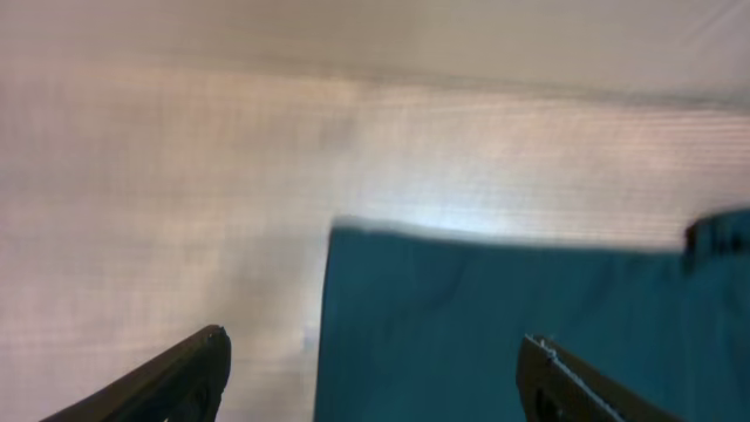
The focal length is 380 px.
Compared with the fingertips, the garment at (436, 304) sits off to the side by two inches to the right.
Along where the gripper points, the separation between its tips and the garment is eight inches.
